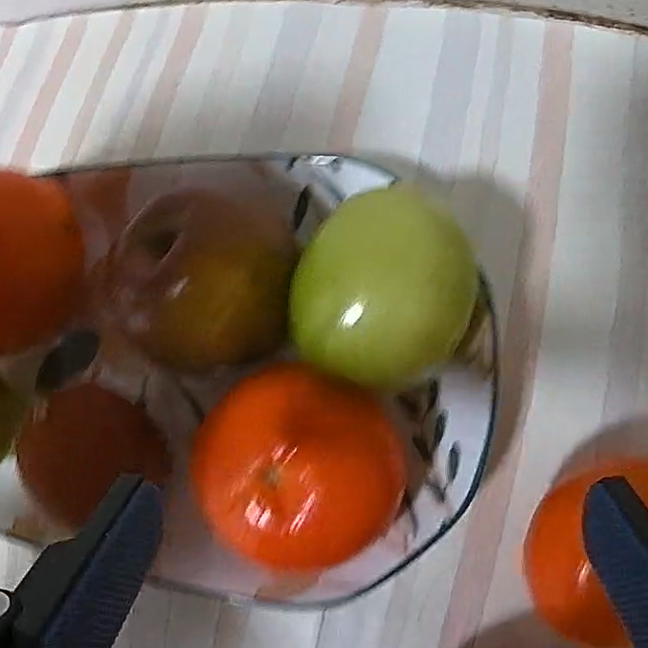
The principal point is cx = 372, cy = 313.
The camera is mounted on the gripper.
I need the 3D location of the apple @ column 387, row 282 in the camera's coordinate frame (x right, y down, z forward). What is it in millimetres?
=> (4, -10, 158)
